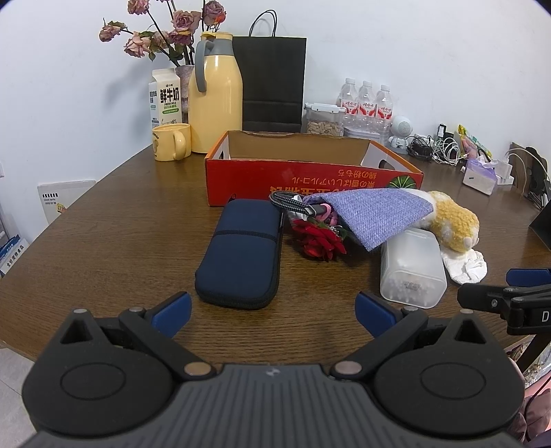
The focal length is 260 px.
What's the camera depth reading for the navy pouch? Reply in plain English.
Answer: Along the camera's viewing axis, the navy pouch is 21.6cm out.
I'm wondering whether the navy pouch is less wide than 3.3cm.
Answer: No.
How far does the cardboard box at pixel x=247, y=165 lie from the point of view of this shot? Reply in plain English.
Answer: In camera coordinates, the cardboard box at pixel x=247, y=165 has a depth of 33.1cm.
